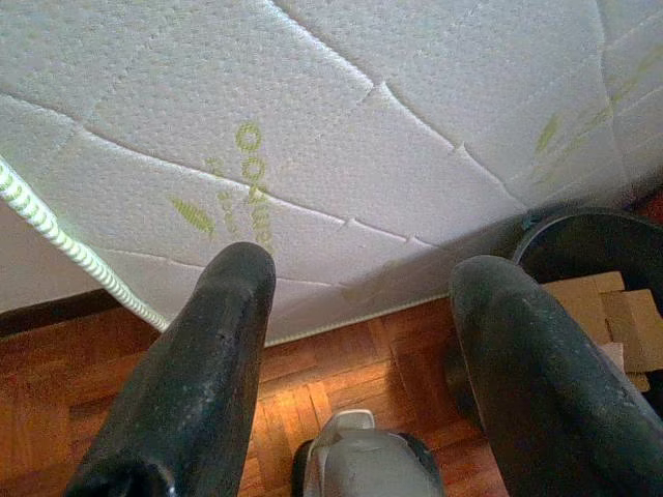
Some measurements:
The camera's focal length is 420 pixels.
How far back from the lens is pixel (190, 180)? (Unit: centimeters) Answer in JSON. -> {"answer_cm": 23.8}
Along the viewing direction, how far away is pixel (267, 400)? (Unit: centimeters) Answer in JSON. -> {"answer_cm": 64.7}
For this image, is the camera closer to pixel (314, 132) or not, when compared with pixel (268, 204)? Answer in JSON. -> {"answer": true}
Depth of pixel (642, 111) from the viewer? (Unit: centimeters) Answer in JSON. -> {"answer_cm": 33.8}
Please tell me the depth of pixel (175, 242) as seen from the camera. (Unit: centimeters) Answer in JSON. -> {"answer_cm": 29.1}
